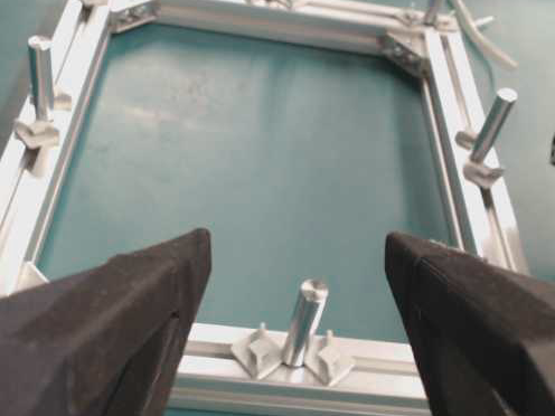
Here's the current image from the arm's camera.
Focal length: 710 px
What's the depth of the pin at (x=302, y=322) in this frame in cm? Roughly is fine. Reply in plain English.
Looks like 31 cm.
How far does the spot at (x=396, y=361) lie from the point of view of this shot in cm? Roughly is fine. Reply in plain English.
35 cm from the camera.
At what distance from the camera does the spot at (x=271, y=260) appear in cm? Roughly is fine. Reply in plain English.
Around 42 cm.
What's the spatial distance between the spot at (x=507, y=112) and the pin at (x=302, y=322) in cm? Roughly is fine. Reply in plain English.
Just about 21 cm.
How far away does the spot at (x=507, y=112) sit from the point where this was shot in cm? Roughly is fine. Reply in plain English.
Approximately 44 cm.
